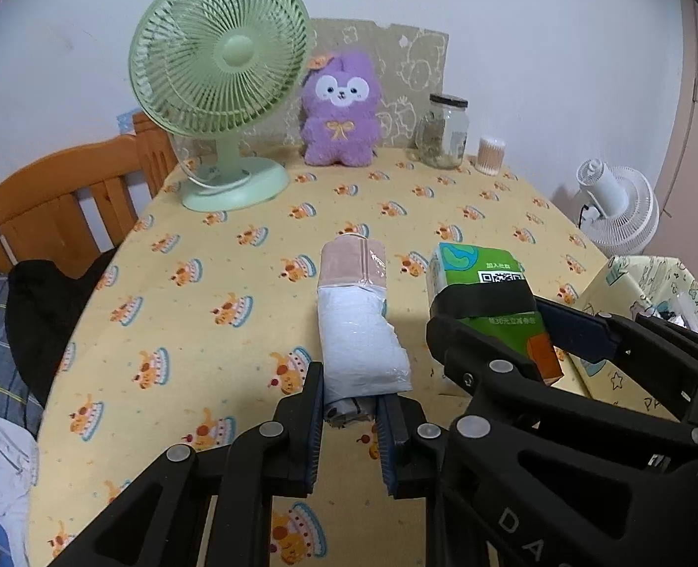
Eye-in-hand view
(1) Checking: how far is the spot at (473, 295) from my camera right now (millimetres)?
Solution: I'd estimate 124 millimetres.
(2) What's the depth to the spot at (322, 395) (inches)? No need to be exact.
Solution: 4 inches, roughly.
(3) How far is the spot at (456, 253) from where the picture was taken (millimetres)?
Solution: 140 millimetres, roughly.
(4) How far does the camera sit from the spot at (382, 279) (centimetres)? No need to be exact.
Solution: I'd estimate 14 centimetres.
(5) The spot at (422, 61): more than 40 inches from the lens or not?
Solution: No.
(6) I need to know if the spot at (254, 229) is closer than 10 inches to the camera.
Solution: No.
